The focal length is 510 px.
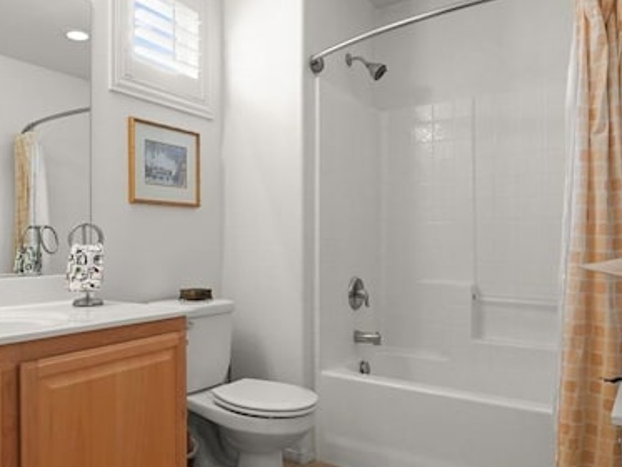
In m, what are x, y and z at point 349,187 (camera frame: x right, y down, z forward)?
(0.20, -0.26, 2.96)

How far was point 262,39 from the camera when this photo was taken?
265 centimetres

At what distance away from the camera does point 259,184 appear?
265 cm

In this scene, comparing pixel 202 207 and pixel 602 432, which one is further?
pixel 202 207

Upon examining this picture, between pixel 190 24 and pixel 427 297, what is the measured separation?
207cm

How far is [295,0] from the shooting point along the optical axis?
2570mm

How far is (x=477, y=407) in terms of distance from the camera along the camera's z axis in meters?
2.17

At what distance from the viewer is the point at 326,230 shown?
268 centimetres

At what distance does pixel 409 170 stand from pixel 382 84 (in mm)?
593

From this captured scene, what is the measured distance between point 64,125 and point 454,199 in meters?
2.23

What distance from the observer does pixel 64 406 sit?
49.7 inches

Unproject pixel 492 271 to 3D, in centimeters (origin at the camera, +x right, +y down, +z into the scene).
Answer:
(100, 22, 307)

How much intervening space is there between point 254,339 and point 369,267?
0.91 metres

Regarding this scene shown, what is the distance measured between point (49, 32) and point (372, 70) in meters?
1.70

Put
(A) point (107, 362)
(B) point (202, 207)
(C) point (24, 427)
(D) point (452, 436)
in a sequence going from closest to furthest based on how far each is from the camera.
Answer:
(C) point (24, 427)
(A) point (107, 362)
(D) point (452, 436)
(B) point (202, 207)

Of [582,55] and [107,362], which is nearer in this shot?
[107,362]

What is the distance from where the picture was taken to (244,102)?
2.69 meters

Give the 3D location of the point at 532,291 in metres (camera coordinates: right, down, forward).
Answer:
(1.17, 0.32, 2.97)

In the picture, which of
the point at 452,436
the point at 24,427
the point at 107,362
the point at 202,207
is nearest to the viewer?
the point at 24,427

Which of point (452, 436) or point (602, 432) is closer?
point (602, 432)

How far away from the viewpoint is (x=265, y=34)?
2.64 m

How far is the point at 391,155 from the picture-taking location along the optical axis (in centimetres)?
337

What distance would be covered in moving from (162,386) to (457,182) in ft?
7.31
